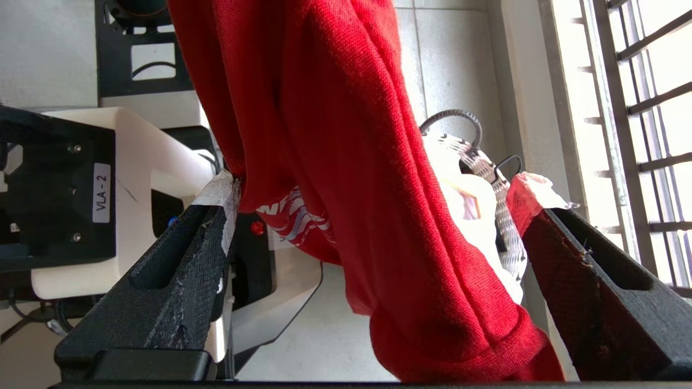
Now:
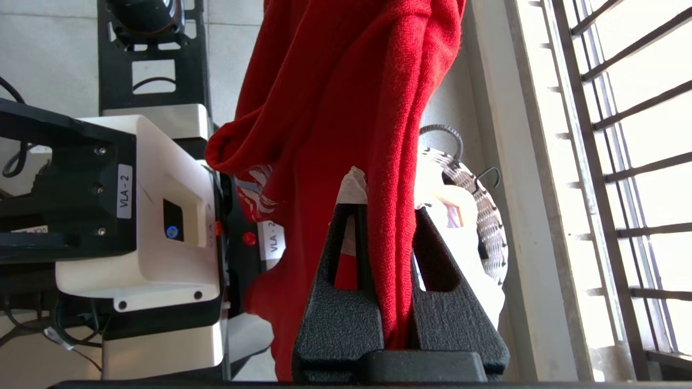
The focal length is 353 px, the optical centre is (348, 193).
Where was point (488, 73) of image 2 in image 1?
[512, 52]
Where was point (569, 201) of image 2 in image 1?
[597, 191]
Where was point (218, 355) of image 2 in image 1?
[220, 351]
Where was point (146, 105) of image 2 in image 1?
[145, 91]
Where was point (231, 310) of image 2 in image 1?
[236, 303]
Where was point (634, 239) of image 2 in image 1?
[669, 233]
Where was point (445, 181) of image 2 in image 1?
[463, 170]
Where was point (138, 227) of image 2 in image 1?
[118, 230]
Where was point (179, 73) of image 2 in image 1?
[178, 57]
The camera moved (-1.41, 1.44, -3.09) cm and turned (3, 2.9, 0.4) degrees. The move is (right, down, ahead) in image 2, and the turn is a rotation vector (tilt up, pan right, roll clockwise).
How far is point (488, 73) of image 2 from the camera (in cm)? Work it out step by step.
Match in image 1: (512, 52)
Lens distortion: small
Without the rotation = (512, 52) rotated by (-3, -2.9, -0.4) degrees = (487, 75)
Shift in y = 75 - 73 = 2 px, too small to triangulate
Estimated depth ≈ 110.0 cm
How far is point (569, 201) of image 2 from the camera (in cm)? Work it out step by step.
Match in image 1: (597, 191)
Lens distortion: small
Without the rotation = (597, 191) rotated by (-3, -2.9, -0.4) degrees = (571, 208)
Shift in y = 208 - 201 = 7 px, too small to triangulate
Estimated depth ≈ 84.7 cm
